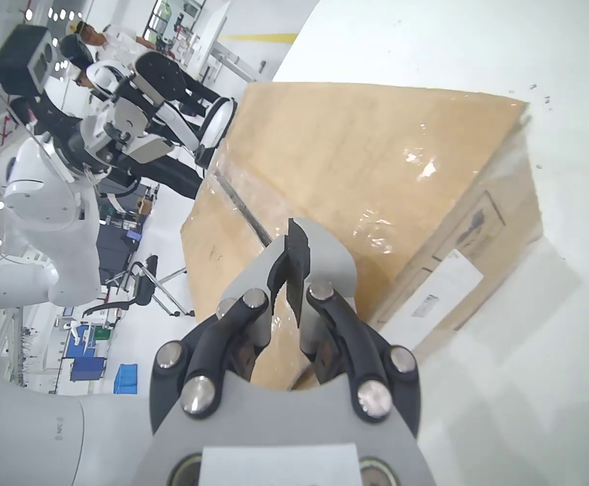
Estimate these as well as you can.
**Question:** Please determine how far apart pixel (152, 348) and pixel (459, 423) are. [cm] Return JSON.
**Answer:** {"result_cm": 310.3}

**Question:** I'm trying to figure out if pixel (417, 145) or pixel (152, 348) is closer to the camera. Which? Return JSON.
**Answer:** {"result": "pixel (417, 145)"}

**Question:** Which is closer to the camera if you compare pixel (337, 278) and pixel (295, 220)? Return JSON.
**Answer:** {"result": "pixel (337, 278)"}

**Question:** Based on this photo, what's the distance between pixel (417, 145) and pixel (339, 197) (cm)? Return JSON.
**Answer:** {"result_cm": 5.0}

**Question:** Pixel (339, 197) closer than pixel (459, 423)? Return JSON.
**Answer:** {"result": true}

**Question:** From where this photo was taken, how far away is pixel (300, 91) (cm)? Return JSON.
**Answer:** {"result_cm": 19.5}

